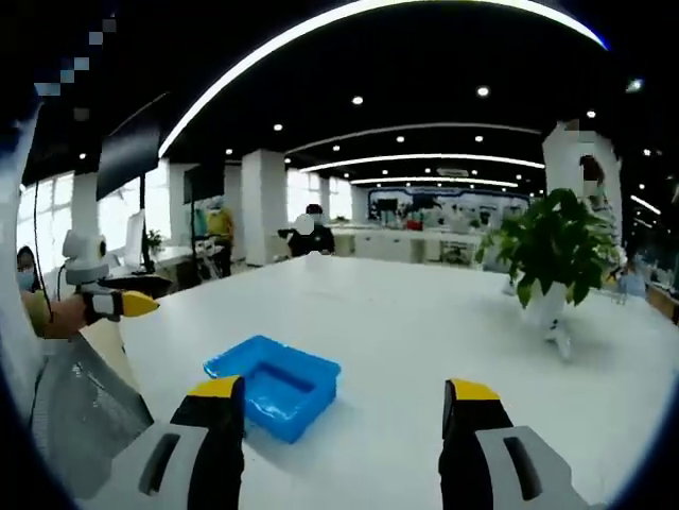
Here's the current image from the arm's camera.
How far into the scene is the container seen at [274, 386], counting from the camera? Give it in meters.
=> 0.310
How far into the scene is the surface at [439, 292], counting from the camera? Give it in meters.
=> 0.674
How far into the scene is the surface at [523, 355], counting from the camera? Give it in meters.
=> 0.291
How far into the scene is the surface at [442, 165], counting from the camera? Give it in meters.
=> 4.487
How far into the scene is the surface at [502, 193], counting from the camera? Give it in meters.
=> 4.034
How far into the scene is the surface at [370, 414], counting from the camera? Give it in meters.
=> 0.249
